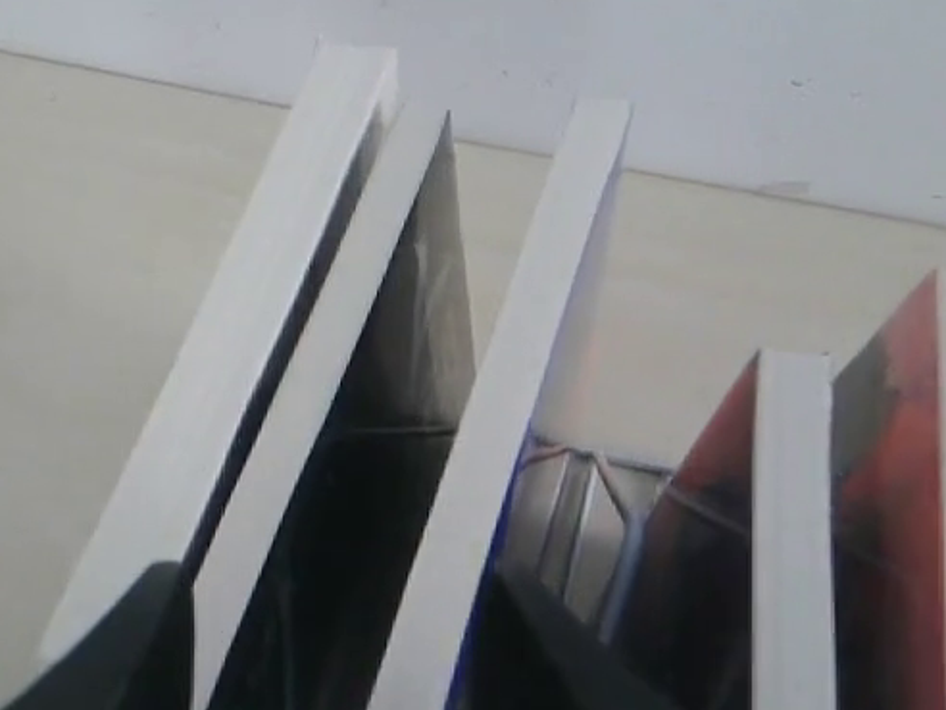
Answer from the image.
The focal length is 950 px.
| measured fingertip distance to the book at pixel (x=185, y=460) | 0.056m |
